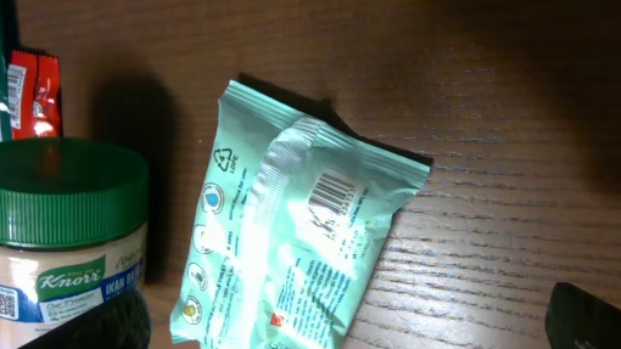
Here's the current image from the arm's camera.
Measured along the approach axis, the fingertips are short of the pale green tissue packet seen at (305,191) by 0.05m.
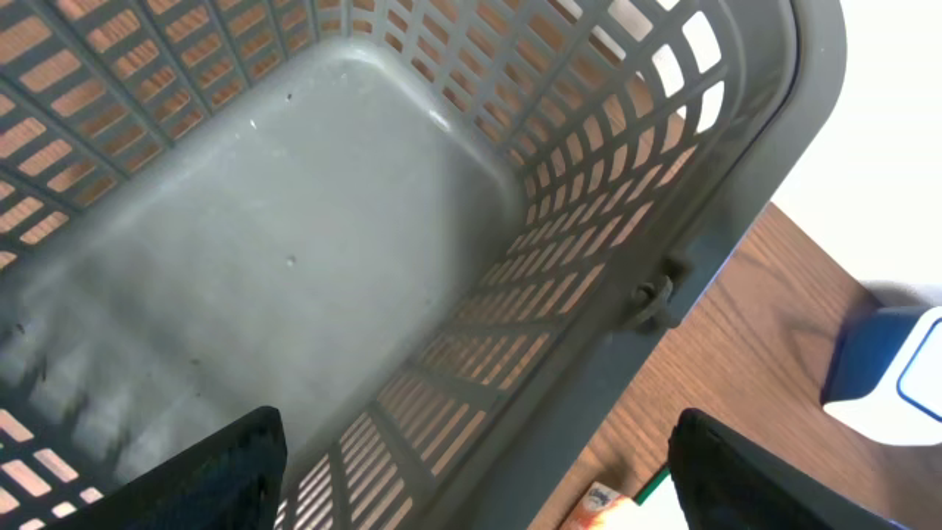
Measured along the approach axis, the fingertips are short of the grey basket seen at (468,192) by 0.32m.
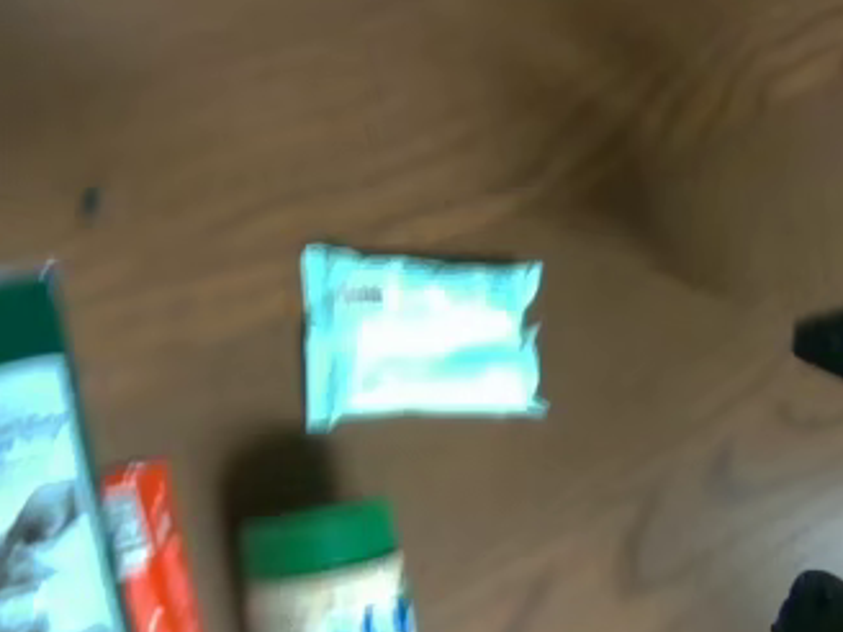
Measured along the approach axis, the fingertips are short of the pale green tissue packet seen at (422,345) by 0.29m.
